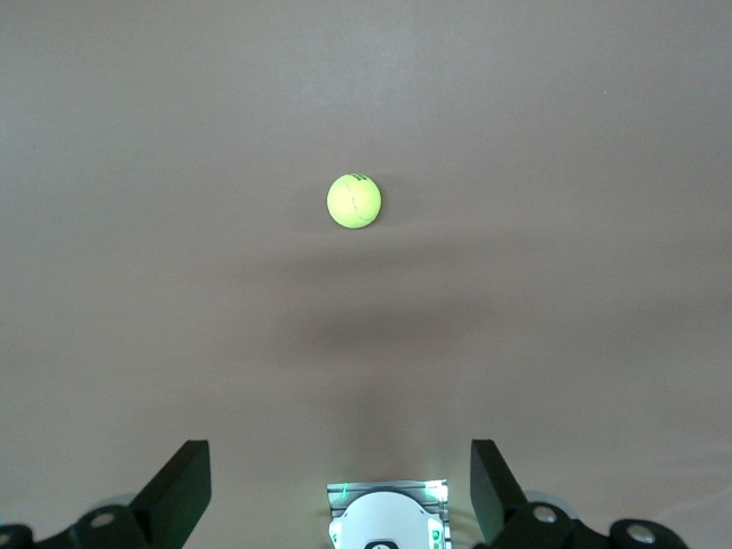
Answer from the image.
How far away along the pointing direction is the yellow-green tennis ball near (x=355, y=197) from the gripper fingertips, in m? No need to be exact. 0.37
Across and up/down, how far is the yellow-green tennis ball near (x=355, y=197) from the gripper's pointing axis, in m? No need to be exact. left 0.01, up 0.13
